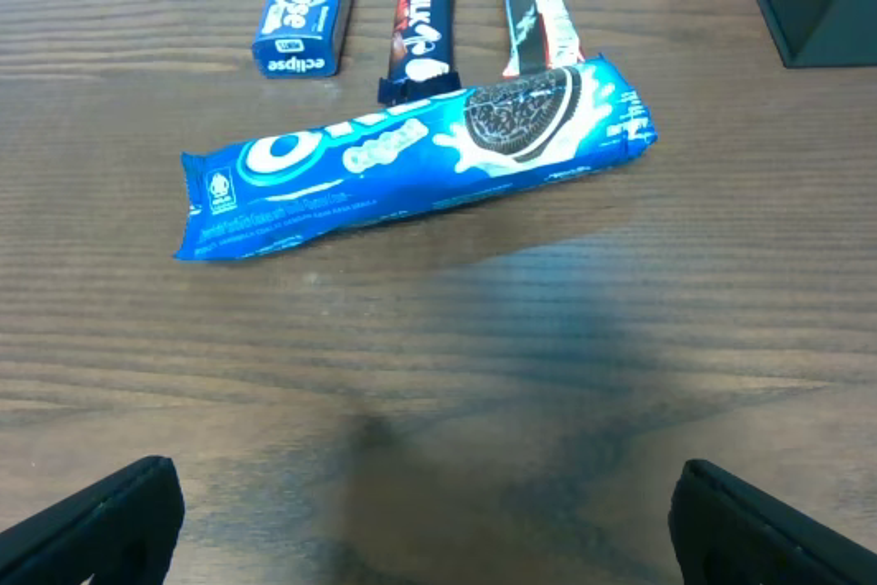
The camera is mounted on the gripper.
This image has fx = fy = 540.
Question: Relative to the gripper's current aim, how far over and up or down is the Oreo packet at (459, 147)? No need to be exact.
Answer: 14 mm to the right; 36 mm up.

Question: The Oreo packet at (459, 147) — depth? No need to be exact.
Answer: About 193 mm.

